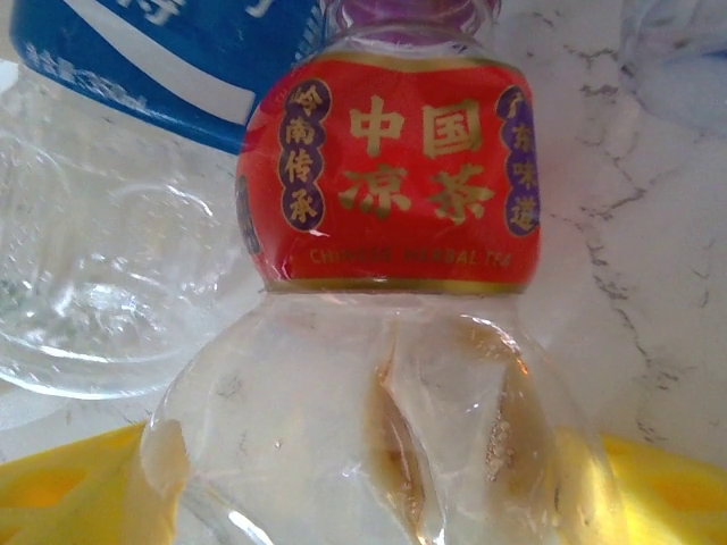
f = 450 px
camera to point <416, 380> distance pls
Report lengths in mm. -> about 106 millimetres
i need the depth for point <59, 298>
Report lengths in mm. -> about 201 millimetres
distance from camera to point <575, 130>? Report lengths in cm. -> about 9.3 centimetres
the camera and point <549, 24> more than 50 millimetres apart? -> yes
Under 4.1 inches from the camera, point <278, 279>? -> yes
